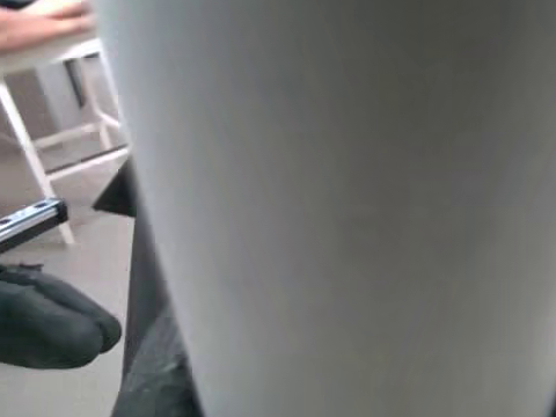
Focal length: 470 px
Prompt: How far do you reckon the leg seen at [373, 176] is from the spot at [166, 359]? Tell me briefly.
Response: Just about 0.042 m.

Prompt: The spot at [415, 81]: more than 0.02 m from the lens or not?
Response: Yes.

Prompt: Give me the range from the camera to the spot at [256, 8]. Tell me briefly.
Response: 0.040 m, roughly.

